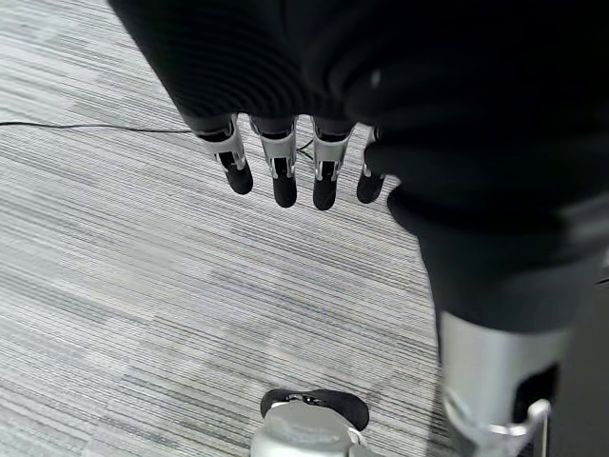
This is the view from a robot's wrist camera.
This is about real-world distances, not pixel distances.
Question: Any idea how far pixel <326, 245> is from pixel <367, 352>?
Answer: roughly 22.3 cm

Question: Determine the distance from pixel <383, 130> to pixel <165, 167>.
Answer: roughly 71.9 cm

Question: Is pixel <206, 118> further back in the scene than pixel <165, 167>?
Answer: nope

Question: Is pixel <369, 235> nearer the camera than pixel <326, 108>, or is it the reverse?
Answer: pixel <326, 108>

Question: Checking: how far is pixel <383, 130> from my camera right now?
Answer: roughly 6.1 cm

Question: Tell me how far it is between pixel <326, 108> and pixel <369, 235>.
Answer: roughly 56.8 cm

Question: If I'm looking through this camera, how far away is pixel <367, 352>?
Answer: roughly 55.6 cm

